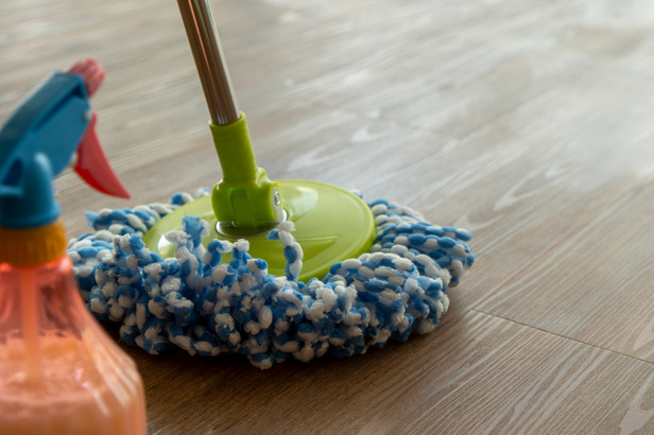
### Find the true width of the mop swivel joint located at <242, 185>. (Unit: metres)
The real-world width of the mop swivel joint located at <242, 185> is close to 0.045m.

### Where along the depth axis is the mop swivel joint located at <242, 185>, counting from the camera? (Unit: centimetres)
The camera sees the mop swivel joint located at <242, 185> at a depth of 92.1cm.

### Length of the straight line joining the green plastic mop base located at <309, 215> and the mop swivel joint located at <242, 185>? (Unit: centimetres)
The Euclidean distance from the green plastic mop base located at <309, 215> to the mop swivel joint located at <242, 185> measures 5.8cm.

